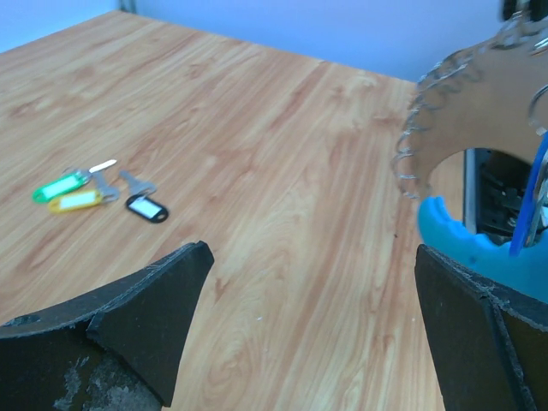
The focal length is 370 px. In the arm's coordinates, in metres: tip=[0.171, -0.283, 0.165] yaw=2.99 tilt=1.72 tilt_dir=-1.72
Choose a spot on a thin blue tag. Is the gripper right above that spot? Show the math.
Thin blue tag: at (524, 223)
Spot straight below the gripper: (293, 402)
Offset right in the image: about 0.093 m
Offset up in the image: about 0.014 m
Image right, in the arm's axes = (cos(yaw), sin(yaw)) = (cos(2.99), sin(2.99)) = (-0.989, 0.151)
Image up, in the arm's axes = (-sin(yaw), cos(yaw)) = (-0.151, -0.989)
Move = offset right * image right + offset up * image up = 0.093 * (-0.989, 0.151) + 0.014 * (-0.151, -0.989) = (-0.094, 0.000) m
Target = tip + move = (0.171, -0.283) + (-0.094, 0.000) = (0.077, -0.283) m
Length of the move = sqrt((-0.094)^2 + 0.000^2) = 0.094 m
Lined up (within 0.02 m)? 0.094 >= 0.02, so no
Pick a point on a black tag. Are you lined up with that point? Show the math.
Black tag: at (141, 205)
Spot straight below the gripper: (293, 402)
Offset right in the image: about -0.157 m
Offset up in the image: about 0.175 m
Image right, in the arm's axes = (cos(yaw), sin(yaw)) = (cos(2.99), sin(2.99)) = (-0.989, 0.151)
Image up, in the arm's axes = (-sin(yaw), cos(yaw)) = (-0.151, -0.989)
Move = offset right * image right + offset up * image up = -0.157 * (-0.989, 0.151) + 0.175 * (-0.151, -0.989) = (0.129, -0.197) m
Target = tip + move = (0.171, -0.283) + (0.129, -0.197) = (0.300, -0.480) m
Length of the move = sqrt(0.129^2 + (-0.197)^2) = 0.235 m
Lined up (within 0.02 m)? 0.235 >= 0.02, so no
